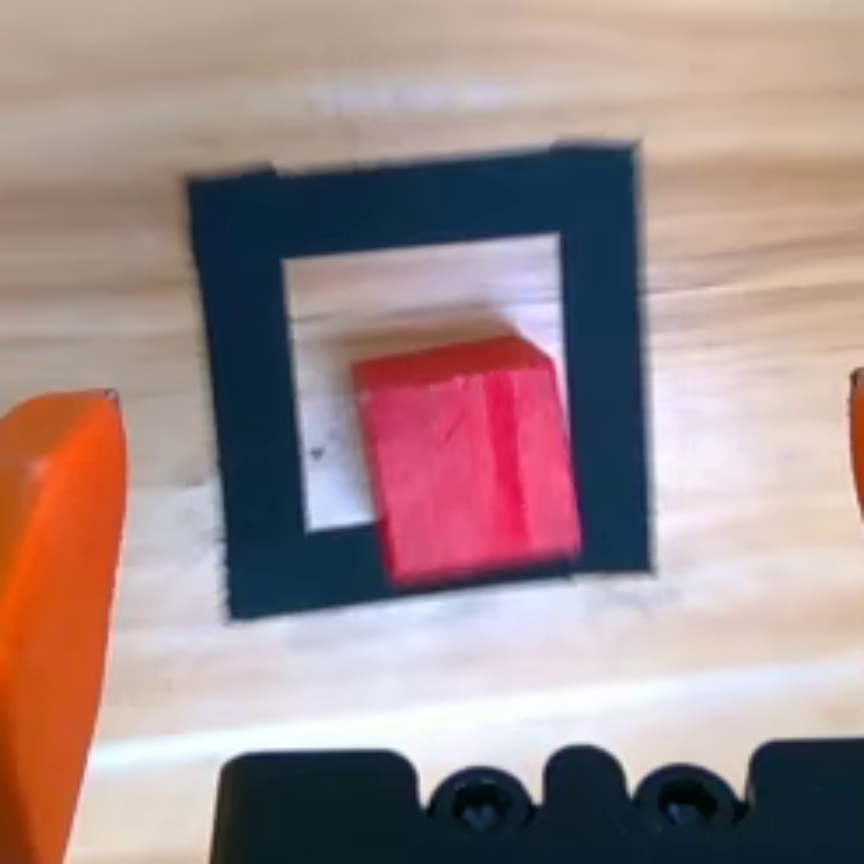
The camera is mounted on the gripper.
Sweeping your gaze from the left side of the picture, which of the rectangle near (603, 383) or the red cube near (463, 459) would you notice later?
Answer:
The rectangle.
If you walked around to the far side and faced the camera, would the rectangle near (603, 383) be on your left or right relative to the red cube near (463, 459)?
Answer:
Left.
